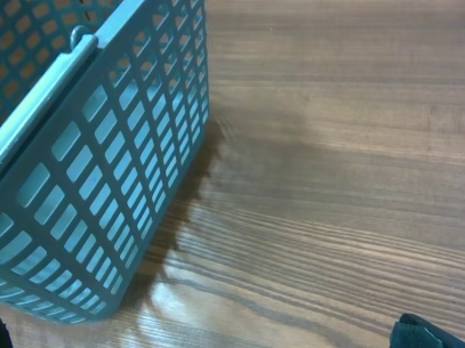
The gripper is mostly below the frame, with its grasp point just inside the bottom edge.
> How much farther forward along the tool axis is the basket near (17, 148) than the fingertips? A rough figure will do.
10 centimetres
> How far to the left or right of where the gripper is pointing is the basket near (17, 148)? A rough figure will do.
9 centimetres to the left
